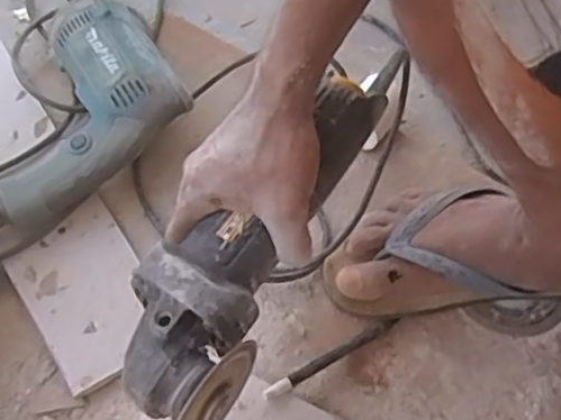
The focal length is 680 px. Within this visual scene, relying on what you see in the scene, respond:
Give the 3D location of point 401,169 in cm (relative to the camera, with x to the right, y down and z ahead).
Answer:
(11.3, -3.9, 64.9)

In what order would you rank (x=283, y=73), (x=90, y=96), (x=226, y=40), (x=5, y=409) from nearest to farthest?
(x=283, y=73), (x=5, y=409), (x=90, y=96), (x=226, y=40)

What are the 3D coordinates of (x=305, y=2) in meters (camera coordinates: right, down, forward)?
(0.014, -0.123, 0.406)

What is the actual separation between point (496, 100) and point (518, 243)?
23.5 centimetres

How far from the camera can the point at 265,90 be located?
0.410 metres

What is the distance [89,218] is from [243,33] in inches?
10.73

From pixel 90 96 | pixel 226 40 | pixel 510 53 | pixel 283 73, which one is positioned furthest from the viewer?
pixel 226 40

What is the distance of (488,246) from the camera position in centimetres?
54.2

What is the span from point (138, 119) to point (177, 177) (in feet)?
0.241

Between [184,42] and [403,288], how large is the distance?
13.72 inches

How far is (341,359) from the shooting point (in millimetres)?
560

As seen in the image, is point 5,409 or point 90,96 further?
point 90,96

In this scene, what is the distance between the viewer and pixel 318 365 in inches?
21.42

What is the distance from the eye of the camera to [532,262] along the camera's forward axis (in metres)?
0.532

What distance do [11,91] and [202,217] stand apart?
13.30 inches

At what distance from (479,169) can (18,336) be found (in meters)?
0.439

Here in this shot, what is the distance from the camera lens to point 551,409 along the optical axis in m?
0.549

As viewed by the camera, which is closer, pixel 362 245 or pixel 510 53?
pixel 510 53

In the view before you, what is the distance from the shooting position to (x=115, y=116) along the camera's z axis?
594mm

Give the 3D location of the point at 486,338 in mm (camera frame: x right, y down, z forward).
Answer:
(169, 106, 575)

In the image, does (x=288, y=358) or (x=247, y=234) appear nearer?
(x=247, y=234)

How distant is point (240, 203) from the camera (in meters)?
0.425

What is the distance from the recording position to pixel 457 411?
0.545 m
